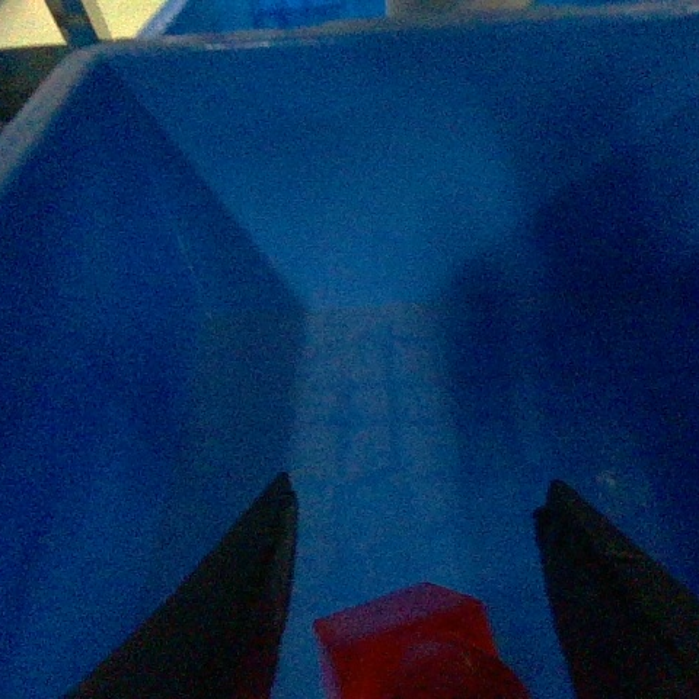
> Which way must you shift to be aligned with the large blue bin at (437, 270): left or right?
Right.
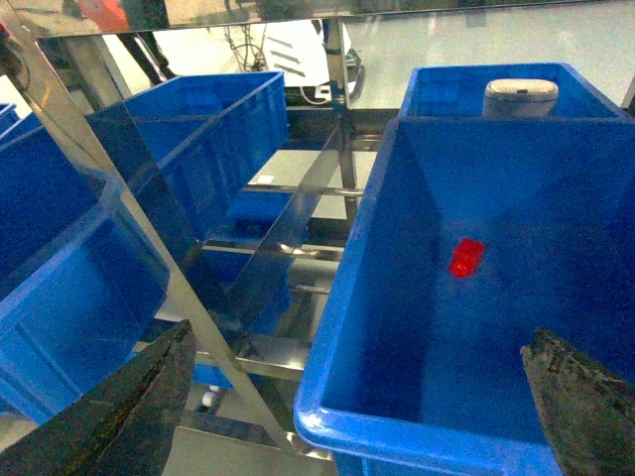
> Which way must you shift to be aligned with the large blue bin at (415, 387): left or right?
Right.
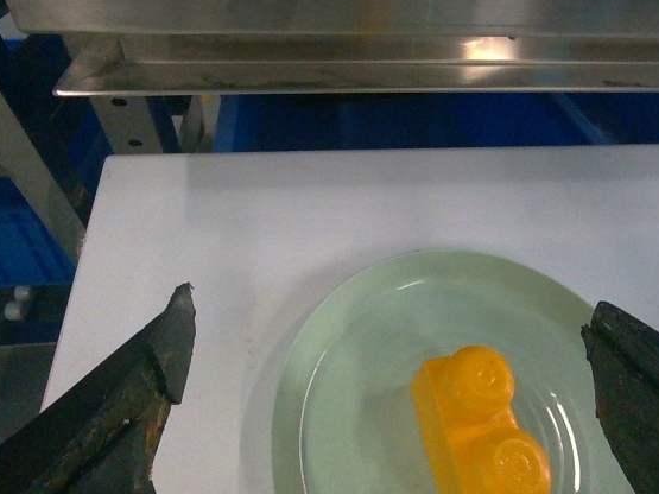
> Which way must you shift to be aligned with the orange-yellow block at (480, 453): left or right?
Right.
